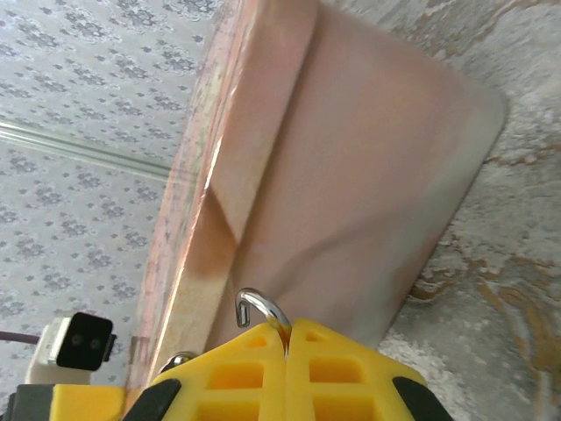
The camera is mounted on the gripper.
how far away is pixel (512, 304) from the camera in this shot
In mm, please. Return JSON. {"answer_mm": 96}
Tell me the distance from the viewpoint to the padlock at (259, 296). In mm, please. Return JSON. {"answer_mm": 94}
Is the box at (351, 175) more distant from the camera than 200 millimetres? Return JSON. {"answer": false}
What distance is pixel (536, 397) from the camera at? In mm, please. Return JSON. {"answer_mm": 86}
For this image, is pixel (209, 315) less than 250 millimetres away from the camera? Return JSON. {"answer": true}
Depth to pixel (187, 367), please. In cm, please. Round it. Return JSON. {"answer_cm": 7}
